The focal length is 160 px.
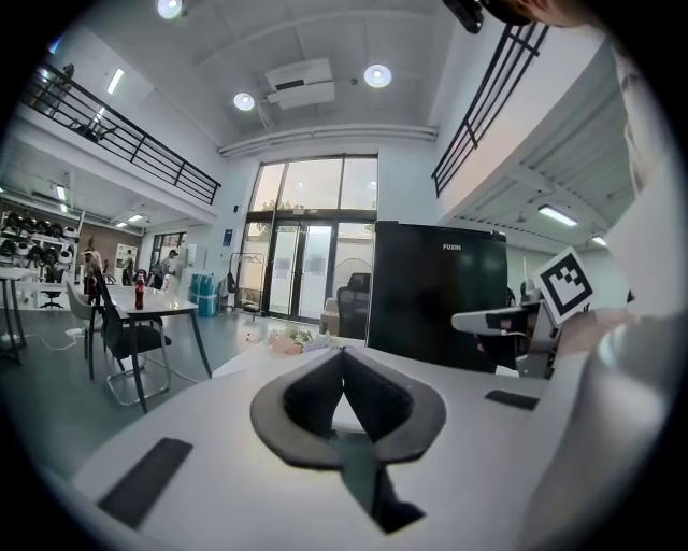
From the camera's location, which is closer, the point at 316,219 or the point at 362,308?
the point at 362,308

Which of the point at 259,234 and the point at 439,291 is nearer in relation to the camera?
the point at 439,291

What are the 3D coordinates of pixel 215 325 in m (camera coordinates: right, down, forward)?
(-2.526, 1.151, 2.652)

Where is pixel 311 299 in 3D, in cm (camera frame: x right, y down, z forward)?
(-75.3, 77.0, 384.4)

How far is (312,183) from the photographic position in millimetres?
4147

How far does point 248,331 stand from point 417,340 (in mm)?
3218

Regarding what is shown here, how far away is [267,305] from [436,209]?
4.626 metres

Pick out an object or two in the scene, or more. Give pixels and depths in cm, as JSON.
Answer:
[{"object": "fridge", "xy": [439, 291], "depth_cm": 39.2}]

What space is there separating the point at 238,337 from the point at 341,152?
5.103 m

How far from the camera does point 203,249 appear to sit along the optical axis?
3.883 metres

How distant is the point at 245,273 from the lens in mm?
4059

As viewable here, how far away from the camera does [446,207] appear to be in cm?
257.7

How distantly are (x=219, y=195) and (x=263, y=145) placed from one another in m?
2.027

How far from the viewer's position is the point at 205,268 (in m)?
3.881

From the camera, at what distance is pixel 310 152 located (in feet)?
13.481

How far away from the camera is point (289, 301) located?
3.899 m

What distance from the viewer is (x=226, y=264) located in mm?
3818

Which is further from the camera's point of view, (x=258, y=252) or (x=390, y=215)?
(x=258, y=252)
